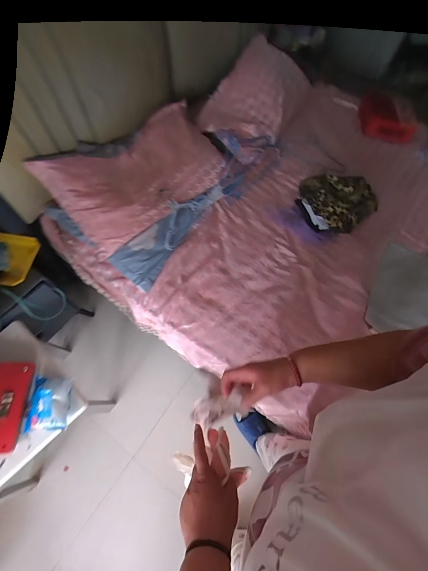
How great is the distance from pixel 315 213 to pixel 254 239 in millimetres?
253

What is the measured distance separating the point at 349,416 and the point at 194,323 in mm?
637

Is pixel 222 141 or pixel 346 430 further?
pixel 222 141

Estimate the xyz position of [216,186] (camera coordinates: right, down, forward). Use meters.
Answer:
(0.011, -0.445, 1.131)

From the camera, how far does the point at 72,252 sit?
99.2 centimetres

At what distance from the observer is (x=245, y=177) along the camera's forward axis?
126.2 cm

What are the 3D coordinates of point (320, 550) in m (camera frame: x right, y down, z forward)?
(0.072, 0.179, 0.171)

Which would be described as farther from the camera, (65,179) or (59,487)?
(59,487)

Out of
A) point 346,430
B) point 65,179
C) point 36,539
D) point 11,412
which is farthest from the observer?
point 36,539

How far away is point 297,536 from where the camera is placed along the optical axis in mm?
192

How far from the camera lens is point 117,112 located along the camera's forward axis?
3.093ft

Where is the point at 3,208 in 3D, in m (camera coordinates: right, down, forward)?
(-0.759, -0.278, 0.910)

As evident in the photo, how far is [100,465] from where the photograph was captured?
1.106 metres

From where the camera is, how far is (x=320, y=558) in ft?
0.551

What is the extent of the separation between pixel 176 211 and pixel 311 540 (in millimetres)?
987

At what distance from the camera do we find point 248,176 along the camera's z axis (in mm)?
1279

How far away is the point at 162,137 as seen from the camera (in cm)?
103.2

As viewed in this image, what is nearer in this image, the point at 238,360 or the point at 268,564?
the point at 268,564

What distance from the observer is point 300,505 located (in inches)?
8.23

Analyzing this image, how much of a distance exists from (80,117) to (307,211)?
3.124 ft

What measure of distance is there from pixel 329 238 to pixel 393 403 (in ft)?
3.018

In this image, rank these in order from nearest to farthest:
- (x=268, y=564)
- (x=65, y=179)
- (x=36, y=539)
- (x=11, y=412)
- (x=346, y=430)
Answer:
(x=268, y=564) → (x=346, y=430) → (x=11, y=412) → (x=65, y=179) → (x=36, y=539)

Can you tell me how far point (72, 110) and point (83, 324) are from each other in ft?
3.090
